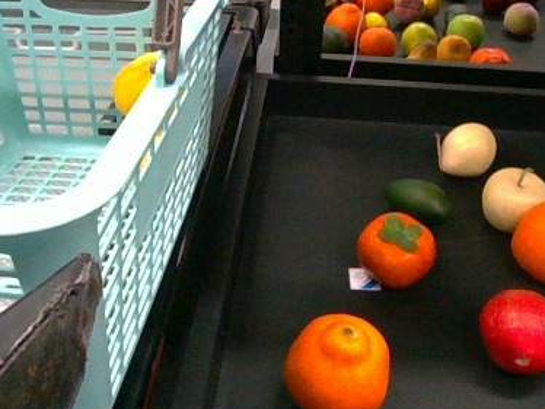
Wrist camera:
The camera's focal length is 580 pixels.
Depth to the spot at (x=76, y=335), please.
about 0.093 metres
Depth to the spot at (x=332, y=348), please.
about 0.488 metres
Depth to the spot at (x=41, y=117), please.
about 0.586 metres
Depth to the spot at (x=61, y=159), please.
about 0.585 metres
